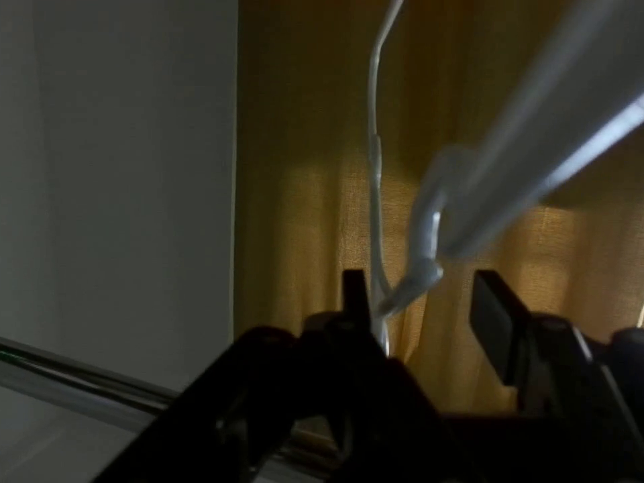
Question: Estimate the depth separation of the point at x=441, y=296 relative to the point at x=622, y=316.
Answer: 14.7 centimeters

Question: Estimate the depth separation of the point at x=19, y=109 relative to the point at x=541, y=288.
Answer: 49.1 centimeters

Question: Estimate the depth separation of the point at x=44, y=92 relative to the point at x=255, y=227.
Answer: 35.8 centimeters

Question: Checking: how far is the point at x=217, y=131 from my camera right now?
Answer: 126.5 centimeters

